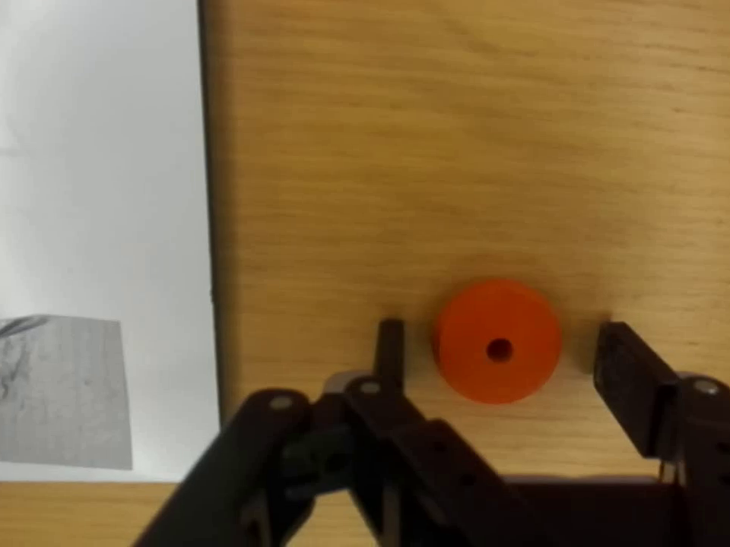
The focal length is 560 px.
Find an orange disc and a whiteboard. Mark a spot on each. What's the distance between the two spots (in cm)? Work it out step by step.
Orange disc: pixel (496, 327), depth ≈ 15.4 cm
Whiteboard: pixel (61, 187), depth ≈ 14.4 cm
Offset in the image plane ≈ 12.0 cm
Depth offset = 15.4 - 14.4 = 1.0 cm
Straight-line distance = √(offset in the image plane² + depth offset²) = √(12.0² + 1.0²) = 12.0 cm
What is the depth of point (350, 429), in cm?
11.5
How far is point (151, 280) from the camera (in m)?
0.15
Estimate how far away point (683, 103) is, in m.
0.15
